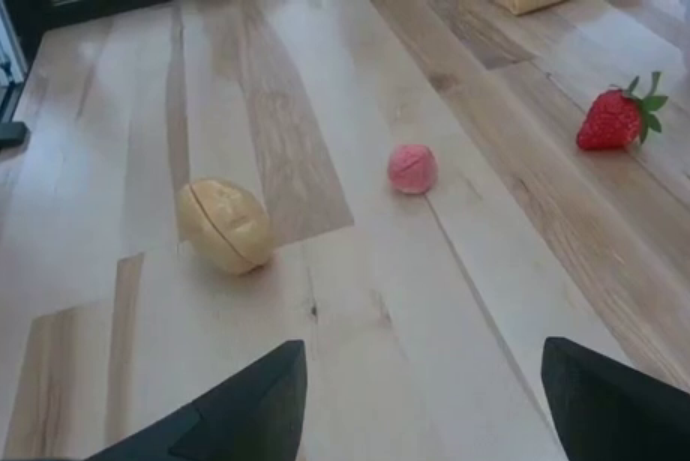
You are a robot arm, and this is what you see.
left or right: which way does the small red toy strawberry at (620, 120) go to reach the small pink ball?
Left
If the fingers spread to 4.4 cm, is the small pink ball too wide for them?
No
